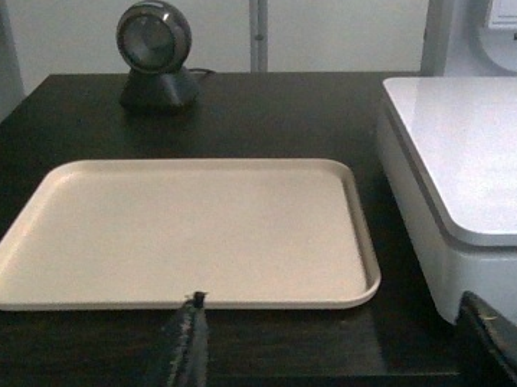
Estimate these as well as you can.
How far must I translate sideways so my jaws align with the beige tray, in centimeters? My estimate is 2 centimetres to the left.
